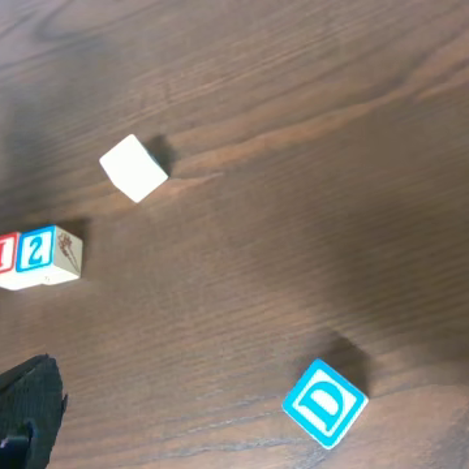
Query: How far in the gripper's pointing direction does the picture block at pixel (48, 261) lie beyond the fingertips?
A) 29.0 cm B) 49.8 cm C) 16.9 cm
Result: C
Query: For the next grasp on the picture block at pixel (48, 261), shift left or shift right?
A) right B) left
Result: B
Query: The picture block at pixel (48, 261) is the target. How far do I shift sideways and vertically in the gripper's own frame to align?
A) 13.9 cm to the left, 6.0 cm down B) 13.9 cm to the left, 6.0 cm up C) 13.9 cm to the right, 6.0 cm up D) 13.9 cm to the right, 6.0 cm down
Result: A
